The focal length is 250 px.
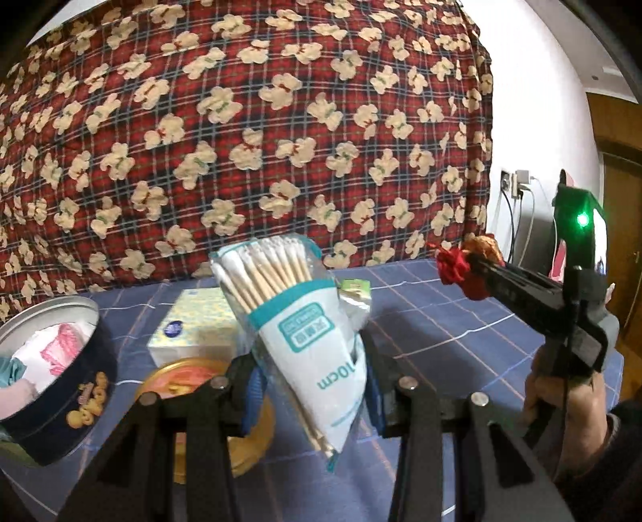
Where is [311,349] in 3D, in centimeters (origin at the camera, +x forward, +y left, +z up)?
(8.4, 0.1, -2.6)

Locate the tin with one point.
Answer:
(59, 318)

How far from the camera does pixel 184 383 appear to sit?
158mm

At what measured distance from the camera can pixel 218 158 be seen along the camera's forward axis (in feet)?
1.202

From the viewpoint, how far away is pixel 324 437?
0.074 m

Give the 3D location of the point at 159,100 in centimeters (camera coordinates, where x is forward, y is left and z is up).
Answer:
(28.1, 26.7, 30.1)

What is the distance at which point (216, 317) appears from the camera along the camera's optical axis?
0.246 meters

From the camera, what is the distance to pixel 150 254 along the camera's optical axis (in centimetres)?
39.4

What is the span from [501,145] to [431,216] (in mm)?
453

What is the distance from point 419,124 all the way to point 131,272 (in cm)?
71.3

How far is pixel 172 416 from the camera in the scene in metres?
0.062

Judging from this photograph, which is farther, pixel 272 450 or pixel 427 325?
pixel 427 325

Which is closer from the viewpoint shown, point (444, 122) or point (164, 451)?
point (164, 451)

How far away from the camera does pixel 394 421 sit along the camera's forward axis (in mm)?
65

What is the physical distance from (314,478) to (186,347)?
0.161m

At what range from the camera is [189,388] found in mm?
154

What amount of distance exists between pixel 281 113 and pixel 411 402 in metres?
0.454
